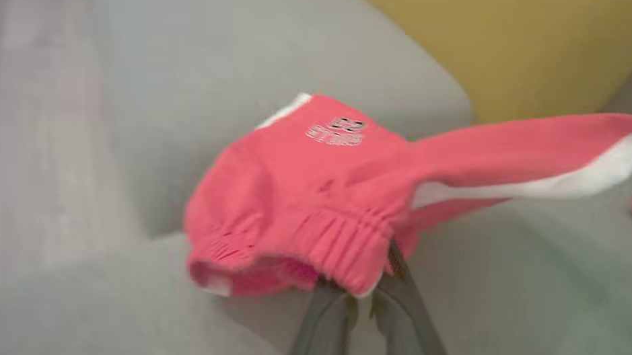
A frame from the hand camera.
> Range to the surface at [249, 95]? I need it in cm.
about 44.2 cm
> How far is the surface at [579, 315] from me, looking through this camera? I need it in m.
about 0.230 m
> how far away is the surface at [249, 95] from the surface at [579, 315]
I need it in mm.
about 424 mm
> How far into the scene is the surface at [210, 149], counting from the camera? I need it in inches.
about 15.8 in
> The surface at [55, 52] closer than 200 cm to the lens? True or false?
true
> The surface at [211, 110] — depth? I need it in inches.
about 16.5 in
